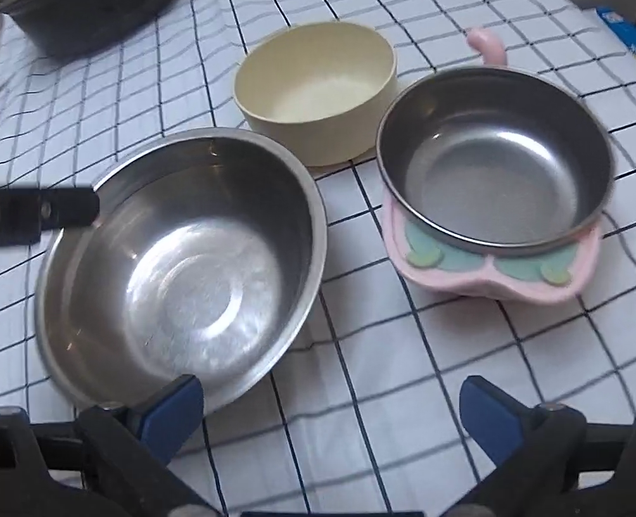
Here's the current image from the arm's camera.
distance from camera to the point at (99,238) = 12 inches.
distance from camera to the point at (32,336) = 12 inches.
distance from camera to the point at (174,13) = 19 inches.
